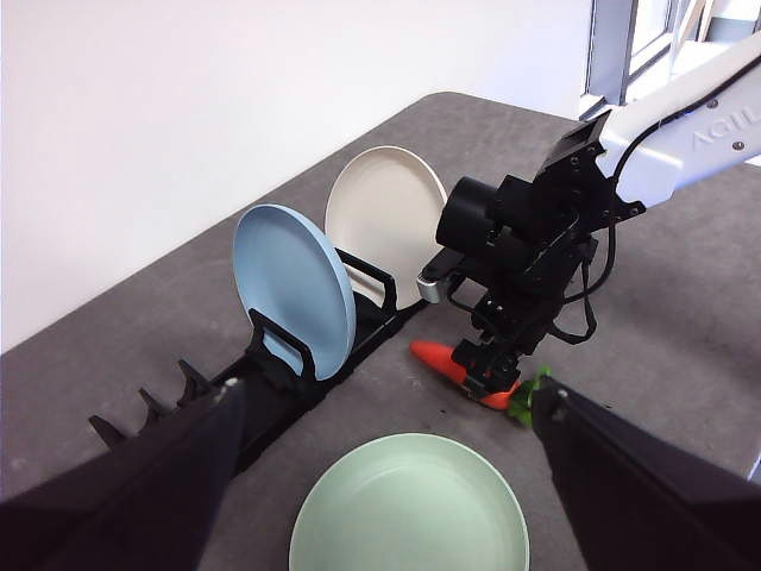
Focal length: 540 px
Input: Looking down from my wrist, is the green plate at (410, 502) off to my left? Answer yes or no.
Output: no
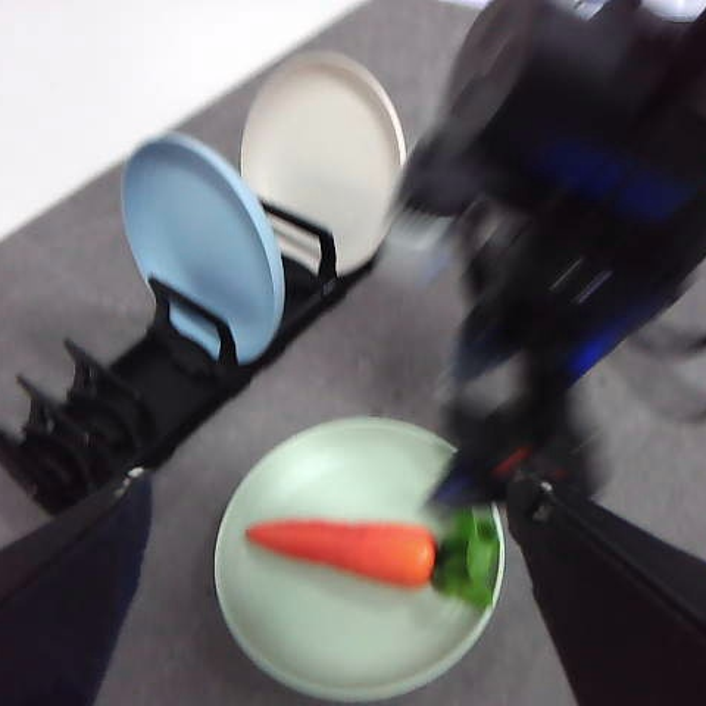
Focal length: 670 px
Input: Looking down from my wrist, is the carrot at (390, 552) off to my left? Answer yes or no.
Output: no
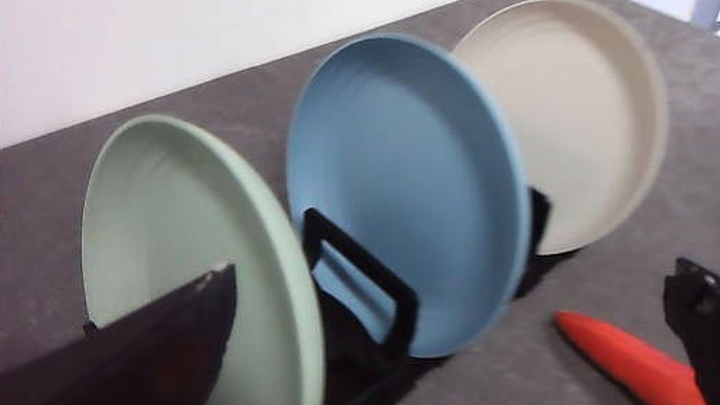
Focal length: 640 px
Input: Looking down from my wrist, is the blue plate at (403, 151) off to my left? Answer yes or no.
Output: yes
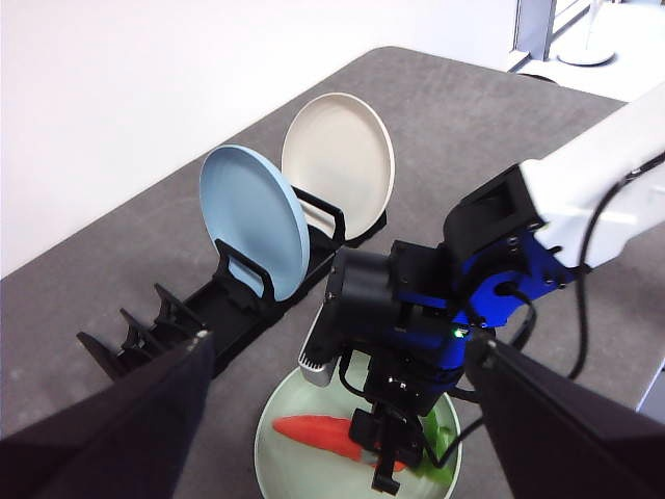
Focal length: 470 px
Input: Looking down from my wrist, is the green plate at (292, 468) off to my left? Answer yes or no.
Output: yes
